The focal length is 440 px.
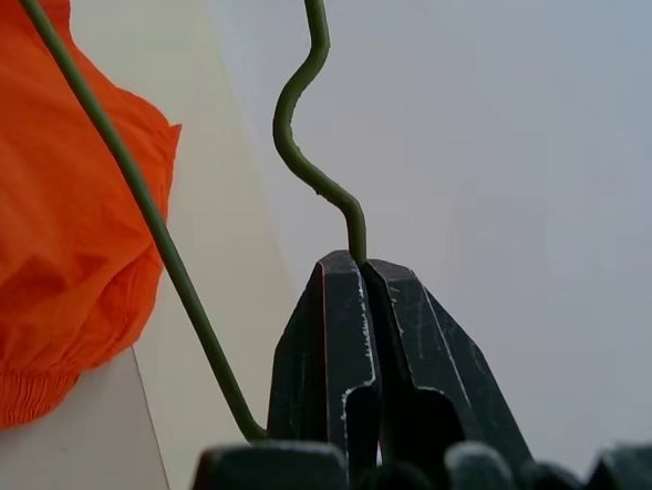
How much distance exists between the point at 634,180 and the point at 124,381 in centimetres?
55.8

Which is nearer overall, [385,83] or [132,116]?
[132,116]

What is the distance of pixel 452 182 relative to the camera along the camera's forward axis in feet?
1.75

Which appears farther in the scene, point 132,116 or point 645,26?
point 645,26

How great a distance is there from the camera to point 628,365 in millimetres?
472

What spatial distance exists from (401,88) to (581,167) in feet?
0.79

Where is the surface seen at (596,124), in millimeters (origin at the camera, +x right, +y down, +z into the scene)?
(323, -144, 513)

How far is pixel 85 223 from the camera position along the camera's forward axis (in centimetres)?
24.6

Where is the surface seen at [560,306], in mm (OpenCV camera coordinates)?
(267, 70, 492)

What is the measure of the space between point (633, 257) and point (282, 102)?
0.53m

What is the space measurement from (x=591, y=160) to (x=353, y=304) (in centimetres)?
54.8

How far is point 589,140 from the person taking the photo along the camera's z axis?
1.680 ft

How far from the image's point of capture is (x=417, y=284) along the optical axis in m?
0.08

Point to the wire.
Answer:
(299, 88)

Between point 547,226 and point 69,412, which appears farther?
point 547,226

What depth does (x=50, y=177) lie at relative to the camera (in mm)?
245

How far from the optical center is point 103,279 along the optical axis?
9.27 inches

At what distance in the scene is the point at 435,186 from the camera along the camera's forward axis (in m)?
0.54
